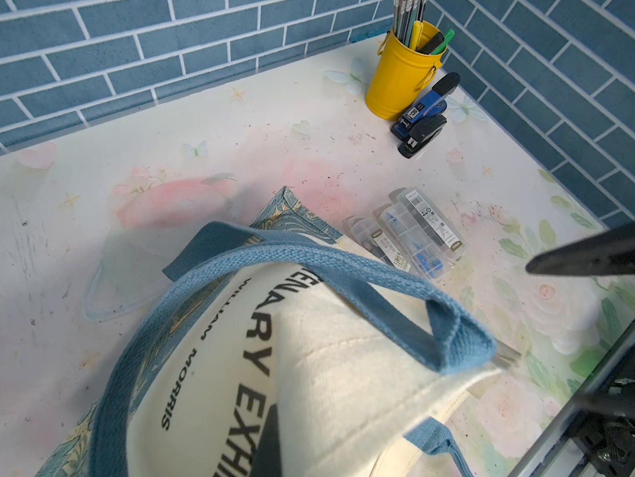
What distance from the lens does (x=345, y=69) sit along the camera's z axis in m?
0.600

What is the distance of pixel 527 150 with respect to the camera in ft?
2.158

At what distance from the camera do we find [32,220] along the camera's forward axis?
1.053ft

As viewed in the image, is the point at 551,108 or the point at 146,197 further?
the point at 551,108

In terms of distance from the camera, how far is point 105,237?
0.336 metres

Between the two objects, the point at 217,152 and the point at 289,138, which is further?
the point at 289,138

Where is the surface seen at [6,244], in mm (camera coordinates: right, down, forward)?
(-407, 6, 301)

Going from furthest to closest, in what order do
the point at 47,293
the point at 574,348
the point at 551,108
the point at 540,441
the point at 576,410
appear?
the point at 551,108 > the point at 574,348 > the point at 576,410 > the point at 540,441 > the point at 47,293

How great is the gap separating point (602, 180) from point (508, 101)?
0.226 m

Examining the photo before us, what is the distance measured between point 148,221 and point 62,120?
0.770 ft

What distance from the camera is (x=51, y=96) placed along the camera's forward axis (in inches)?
14.53

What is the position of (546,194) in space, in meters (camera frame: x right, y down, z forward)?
(0.444, -0.079, 0.587)

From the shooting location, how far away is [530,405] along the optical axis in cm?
39.2

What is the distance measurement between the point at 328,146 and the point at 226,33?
0.260m

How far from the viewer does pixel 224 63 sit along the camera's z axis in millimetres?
507

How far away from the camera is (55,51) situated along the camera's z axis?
1.119 ft

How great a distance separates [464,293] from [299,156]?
1.106 feet

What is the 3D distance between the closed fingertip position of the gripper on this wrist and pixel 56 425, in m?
0.337

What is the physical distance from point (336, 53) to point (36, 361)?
2.366ft

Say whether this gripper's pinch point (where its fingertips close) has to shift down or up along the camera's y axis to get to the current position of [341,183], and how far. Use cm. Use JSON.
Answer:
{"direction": "up", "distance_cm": 14.2}

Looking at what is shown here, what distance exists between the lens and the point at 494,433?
1.197 ft

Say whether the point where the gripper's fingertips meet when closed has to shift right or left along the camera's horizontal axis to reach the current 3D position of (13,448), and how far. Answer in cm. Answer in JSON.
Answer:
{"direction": "left", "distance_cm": 30.3}

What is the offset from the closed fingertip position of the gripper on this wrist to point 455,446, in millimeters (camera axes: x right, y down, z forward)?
(176, 180, 238)

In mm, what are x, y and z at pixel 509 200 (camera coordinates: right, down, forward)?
(355, -65, 553)

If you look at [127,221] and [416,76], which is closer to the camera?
[127,221]

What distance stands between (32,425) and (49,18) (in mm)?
460

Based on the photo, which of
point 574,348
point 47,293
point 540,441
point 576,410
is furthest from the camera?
point 574,348
